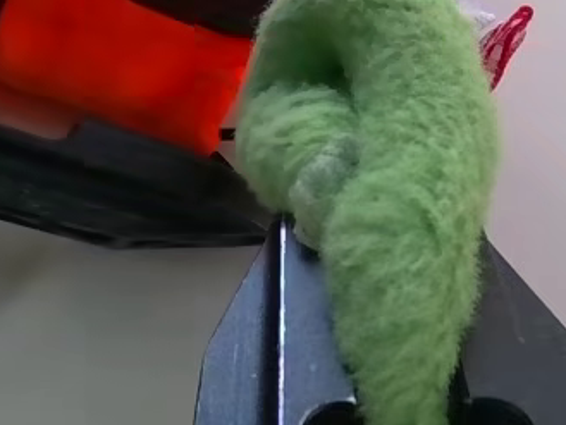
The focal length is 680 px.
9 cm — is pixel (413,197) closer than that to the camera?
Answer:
Yes
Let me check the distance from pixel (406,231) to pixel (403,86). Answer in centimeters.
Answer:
~1.6 cm
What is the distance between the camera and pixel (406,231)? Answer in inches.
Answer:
~2.3 in
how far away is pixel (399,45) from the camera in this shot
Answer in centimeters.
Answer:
~6.9 cm
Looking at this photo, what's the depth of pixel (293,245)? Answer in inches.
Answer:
~2.9 in
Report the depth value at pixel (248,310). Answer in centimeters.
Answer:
~6.8 cm
